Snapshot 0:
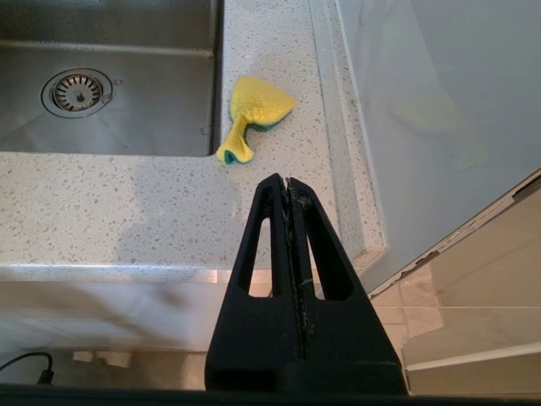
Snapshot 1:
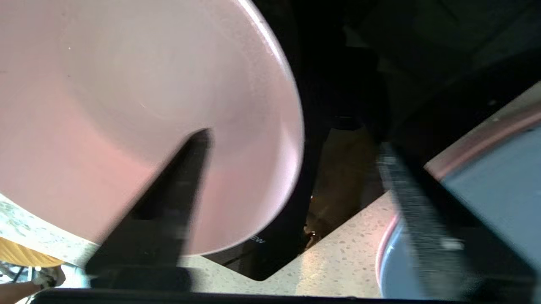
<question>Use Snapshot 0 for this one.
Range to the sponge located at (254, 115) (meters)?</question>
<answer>0.323m.</answer>
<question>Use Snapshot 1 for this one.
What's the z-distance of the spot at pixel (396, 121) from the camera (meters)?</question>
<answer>0.128m.</answer>
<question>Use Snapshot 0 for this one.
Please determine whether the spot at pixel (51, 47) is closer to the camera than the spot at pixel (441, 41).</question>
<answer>No.</answer>
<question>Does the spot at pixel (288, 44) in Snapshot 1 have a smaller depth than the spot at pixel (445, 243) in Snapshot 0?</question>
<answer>Yes.</answer>
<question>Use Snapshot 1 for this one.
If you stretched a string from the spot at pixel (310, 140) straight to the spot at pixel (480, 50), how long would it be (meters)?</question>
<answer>0.079m.</answer>
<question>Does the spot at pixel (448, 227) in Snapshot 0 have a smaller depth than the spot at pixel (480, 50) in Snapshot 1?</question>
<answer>No.</answer>
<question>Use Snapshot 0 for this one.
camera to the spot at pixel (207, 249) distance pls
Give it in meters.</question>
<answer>0.287m.</answer>
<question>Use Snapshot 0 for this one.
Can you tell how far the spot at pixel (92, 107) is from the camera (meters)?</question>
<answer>0.598m.</answer>
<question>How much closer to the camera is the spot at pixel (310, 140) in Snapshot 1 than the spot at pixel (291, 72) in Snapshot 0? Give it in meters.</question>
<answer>0.240m.</answer>
